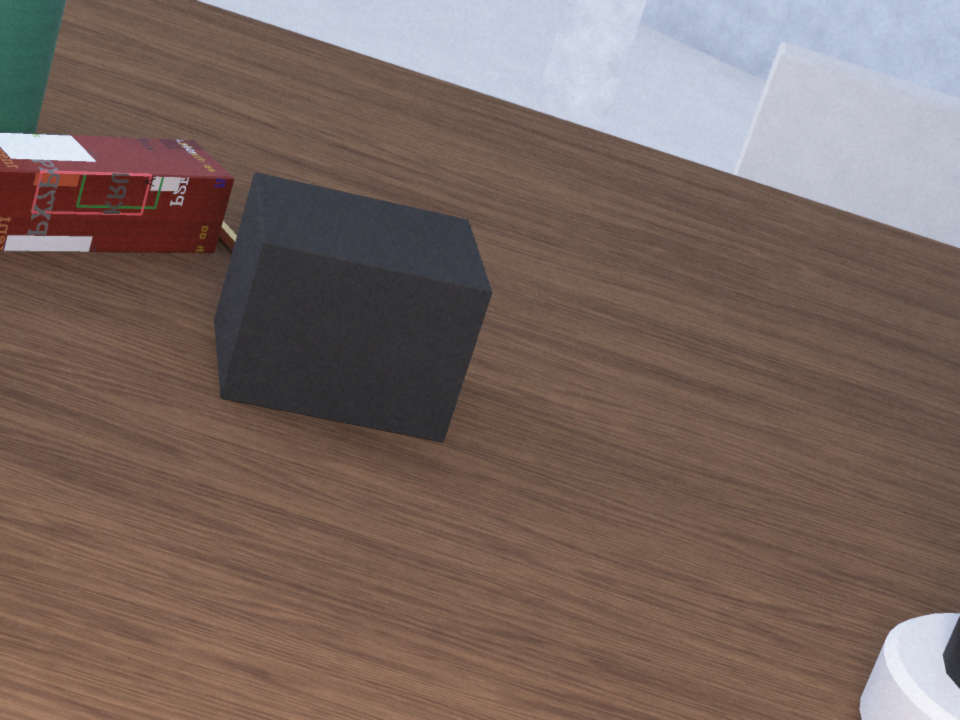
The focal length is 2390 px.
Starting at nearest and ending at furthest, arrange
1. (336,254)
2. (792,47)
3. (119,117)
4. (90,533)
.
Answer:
(90,533), (336,254), (119,117), (792,47)

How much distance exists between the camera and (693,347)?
1228 millimetres

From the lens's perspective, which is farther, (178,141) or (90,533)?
(178,141)

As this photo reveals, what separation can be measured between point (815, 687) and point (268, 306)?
27.5cm

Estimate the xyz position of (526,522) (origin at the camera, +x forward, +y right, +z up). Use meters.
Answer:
(1.002, 0.020, -0.068)

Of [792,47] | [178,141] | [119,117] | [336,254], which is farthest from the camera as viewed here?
[792,47]

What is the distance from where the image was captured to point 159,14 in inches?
57.25

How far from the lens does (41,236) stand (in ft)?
3.595

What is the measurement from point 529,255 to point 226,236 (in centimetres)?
18.7

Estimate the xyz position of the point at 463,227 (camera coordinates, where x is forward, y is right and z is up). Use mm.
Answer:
(1071, -7, 59)

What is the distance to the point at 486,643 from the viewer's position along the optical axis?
2.969 ft

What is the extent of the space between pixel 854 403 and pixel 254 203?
0.356 m

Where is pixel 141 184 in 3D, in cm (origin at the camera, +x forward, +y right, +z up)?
(111.2, -15.8, 8.2)

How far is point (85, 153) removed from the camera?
1112mm

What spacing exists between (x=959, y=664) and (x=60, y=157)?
0.470 meters

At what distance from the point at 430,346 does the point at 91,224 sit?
18.9cm

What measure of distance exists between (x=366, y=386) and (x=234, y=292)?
0.073 metres

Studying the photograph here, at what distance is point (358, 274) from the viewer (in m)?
1.003

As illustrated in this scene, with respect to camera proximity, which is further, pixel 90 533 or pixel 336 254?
pixel 336 254

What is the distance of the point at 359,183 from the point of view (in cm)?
129.8

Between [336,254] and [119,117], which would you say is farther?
[119,117]

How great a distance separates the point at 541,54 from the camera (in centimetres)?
430.2

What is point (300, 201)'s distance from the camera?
1042mm
